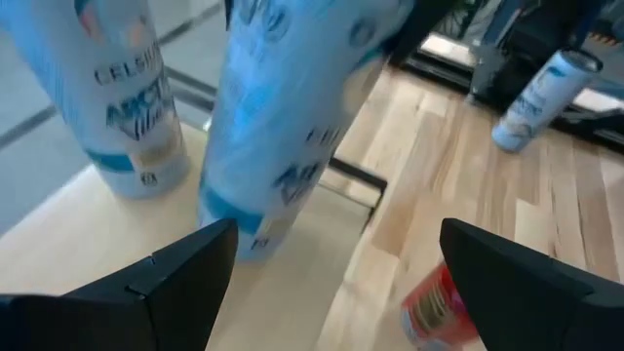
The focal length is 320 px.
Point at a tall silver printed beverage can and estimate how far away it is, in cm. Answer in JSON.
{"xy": [302, 68], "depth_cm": 9.3}
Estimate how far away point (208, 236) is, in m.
0.09
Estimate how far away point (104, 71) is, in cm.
13.7
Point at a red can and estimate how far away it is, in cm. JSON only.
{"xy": [439, 326], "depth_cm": 25.4}
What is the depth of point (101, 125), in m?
0.16
